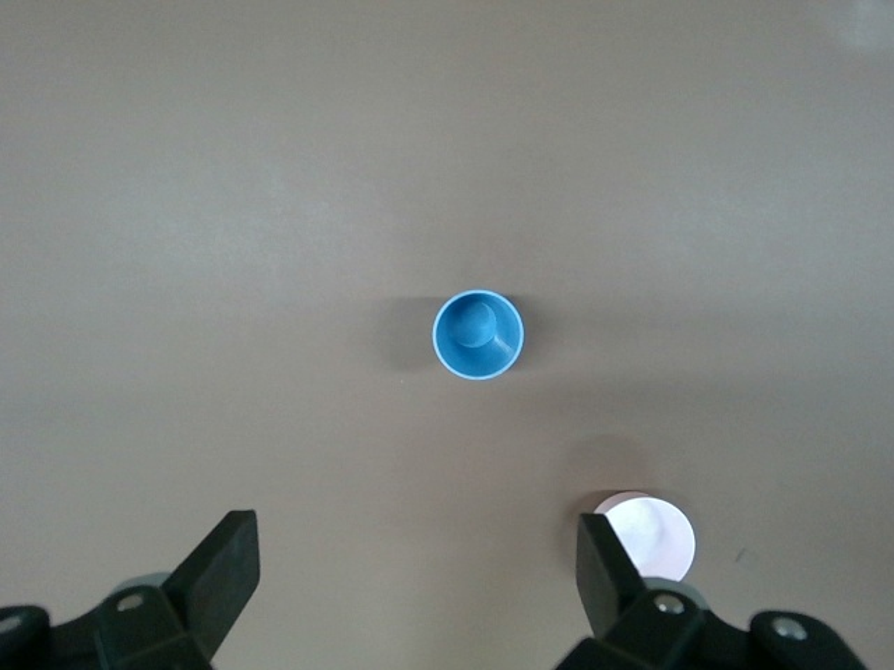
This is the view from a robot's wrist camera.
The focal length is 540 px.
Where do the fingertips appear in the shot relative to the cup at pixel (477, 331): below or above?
below
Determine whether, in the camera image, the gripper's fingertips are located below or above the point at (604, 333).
below
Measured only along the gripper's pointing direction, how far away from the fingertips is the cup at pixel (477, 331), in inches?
around 17.1 inches
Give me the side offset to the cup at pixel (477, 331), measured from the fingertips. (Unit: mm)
right: 38 millimeters
